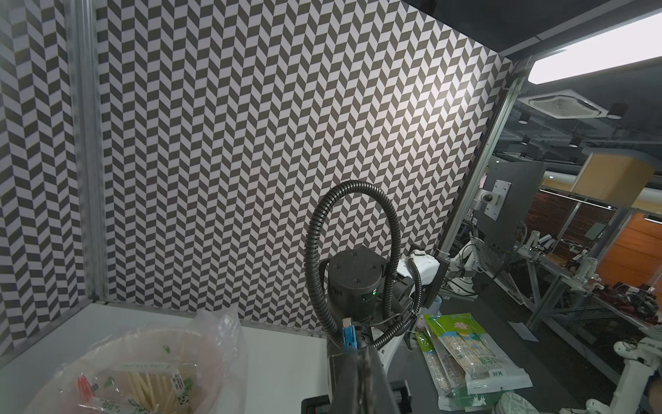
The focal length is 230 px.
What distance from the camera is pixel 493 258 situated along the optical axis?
0.656 metres

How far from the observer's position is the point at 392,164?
2.179 feet

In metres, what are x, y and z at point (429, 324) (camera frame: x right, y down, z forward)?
(0.268, 0.328, 0.808)

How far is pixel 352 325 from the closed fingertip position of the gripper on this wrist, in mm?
122

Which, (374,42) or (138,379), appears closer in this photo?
(138,379)

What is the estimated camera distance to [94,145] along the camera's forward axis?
52.8 centimetres

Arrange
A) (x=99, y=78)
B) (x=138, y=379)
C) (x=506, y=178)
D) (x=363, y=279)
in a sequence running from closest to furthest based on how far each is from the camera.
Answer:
(x=363, y=279) → (x=138, y=379) → (x=99, y=78) → (x=506, y=178)

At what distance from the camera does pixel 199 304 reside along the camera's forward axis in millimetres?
722

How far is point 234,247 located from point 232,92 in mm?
387

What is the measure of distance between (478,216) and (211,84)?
2.720 ft

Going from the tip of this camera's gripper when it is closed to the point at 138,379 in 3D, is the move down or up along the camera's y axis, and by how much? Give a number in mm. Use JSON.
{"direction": "down", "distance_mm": 164}

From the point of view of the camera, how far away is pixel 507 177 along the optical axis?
0.655m

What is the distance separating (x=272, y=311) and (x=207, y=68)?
0.658 meters

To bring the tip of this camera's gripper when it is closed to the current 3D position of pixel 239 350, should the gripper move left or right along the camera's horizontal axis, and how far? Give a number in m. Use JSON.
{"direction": "left", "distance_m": 0.182}

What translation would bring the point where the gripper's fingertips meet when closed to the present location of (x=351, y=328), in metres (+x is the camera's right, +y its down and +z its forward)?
(-0.001, 0.032, 0.097)

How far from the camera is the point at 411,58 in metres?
0.582

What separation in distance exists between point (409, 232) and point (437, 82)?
0.400 m

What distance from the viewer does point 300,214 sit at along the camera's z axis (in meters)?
0.676

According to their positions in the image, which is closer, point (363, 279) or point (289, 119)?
point (363, 279)

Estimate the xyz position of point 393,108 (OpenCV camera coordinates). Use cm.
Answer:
(11.2, -28.4, 61.4)

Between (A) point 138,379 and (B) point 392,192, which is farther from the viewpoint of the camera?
(B) point 392,192

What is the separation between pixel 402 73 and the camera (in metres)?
0.589

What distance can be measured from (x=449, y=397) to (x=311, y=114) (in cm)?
83.3

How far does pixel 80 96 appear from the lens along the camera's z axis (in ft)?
1.580

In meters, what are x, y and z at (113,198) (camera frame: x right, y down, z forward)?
(-0.605, -0.058, 0.587)

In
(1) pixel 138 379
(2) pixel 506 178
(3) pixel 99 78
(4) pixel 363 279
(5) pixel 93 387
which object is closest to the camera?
(4) pixel 363 279

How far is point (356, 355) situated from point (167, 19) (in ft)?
2.353
